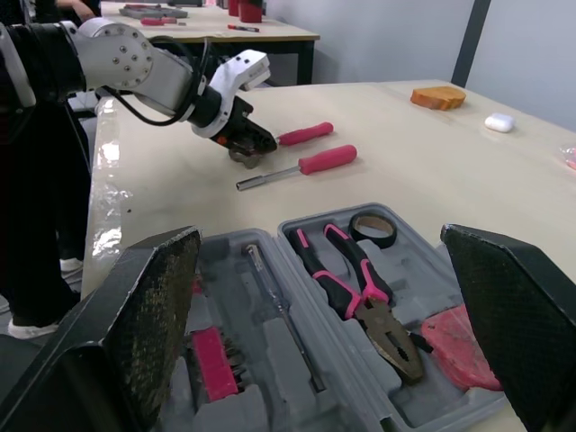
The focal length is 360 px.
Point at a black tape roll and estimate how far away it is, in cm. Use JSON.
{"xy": [374, 220], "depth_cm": 33.3}
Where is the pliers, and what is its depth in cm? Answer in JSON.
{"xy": [369, 306], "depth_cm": 25.0}
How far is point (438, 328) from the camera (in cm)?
23.2
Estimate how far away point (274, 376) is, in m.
0.209
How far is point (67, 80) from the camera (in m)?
0.299
